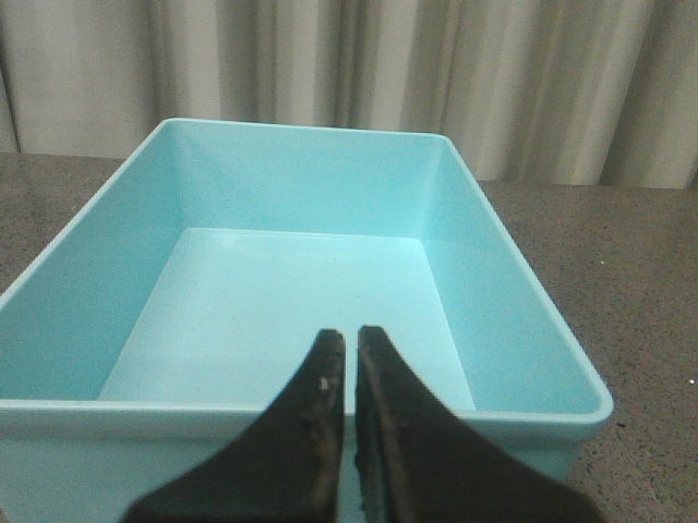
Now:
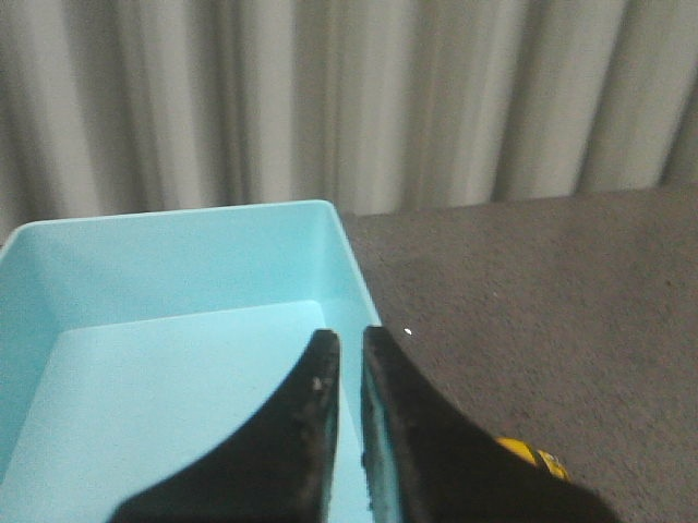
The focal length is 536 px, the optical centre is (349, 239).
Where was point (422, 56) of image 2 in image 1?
[551, 21]
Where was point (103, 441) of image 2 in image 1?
[221, 315]
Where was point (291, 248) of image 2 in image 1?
[404, 181]
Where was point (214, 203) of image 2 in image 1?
hidden
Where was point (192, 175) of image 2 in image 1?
[309, 117]
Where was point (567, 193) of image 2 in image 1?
[683, 185]
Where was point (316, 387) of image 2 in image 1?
on the gripper
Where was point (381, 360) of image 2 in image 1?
on the gripper
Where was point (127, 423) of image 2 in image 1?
[242, 305]
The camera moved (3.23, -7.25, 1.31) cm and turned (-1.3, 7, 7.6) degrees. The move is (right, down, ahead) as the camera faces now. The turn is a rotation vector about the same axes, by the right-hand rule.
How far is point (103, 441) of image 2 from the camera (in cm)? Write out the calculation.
Match in image 1: (221, 315)
Lens distortion: small
Corrected for the turn = (221, 315) rotated by (1.3, -7, -7.6) degrees = (161, 326)
Parallax in y = 326 − 441 = -115 px
Pixels from centre = 326 − 239 = 87 px
Depth = (focal length × move down − pixels from centre × move ahead) / parallax = (536 × (-7.25) − 87 × 1.31) / (-115) = (-3886 − 113.97) / (-115) = -3999.97 / (-115) = 34.8 cm
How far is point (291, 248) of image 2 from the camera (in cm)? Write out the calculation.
Match in image 1: (404, 181)
Lens distortion: small
Corrected for the turn = (404, 181) rotated by (1.3, -7, -7.6) degrees = (330, 167)
Parallax in y = 167 − 248 = -81 px
Pixels from centre = 167 − 239 = -72 px
Depth = (focal length × move down − pixels from centre × move ahead) / parallax = (536 × (-7.25) − (-72) × 1.31) / (-81) = (-3886 − (-94.32)) / (-81) = -3791.68 / (-81) = 46.8 cm
